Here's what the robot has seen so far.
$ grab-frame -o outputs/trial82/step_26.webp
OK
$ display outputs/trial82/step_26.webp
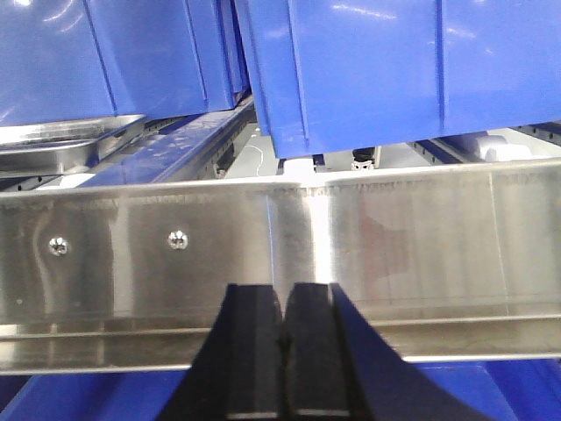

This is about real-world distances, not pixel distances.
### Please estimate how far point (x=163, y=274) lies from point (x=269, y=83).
16.9 cm.

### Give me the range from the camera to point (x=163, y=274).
21.9 cm.

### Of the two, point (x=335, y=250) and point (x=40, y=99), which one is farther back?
Point (x=40, y=99).

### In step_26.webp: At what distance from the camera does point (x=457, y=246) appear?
19.8 cm.

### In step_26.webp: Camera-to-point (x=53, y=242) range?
21.2 cm.

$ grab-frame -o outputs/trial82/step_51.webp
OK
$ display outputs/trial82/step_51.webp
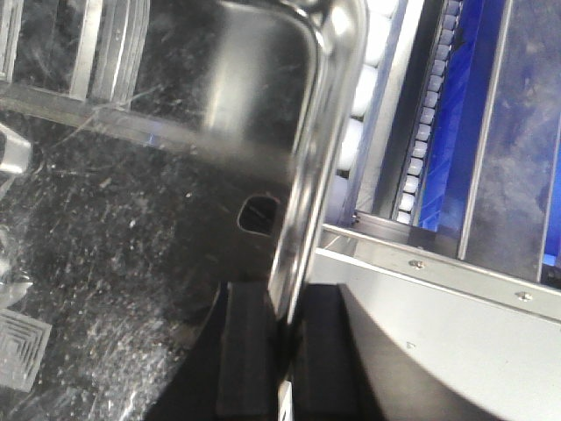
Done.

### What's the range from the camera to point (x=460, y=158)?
25.8 cm.

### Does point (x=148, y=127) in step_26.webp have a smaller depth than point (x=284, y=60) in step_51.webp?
No.

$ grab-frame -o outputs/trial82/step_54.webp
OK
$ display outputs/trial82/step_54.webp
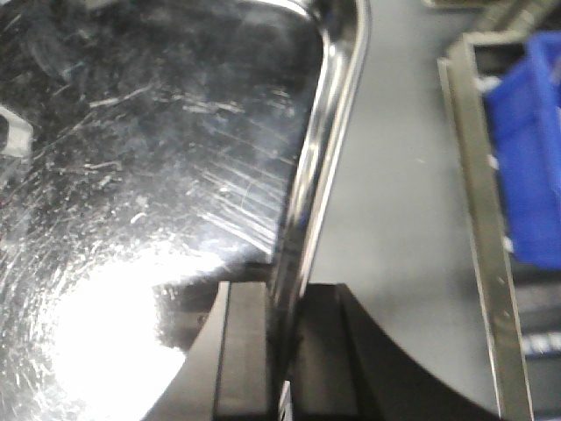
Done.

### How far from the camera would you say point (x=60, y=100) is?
17.4 cm.

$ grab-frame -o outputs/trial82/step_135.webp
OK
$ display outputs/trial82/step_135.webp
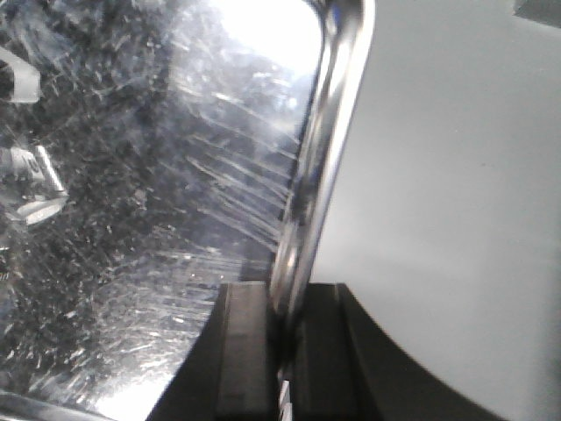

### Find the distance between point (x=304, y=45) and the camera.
14.6 cm.

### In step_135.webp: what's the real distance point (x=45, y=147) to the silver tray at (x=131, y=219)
3.9 cm.

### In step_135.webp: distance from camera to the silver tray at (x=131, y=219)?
15.5 cm.

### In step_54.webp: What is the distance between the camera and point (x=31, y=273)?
16.3 cm.

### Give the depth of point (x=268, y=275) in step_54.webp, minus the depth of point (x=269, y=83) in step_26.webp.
-15.7 cm.

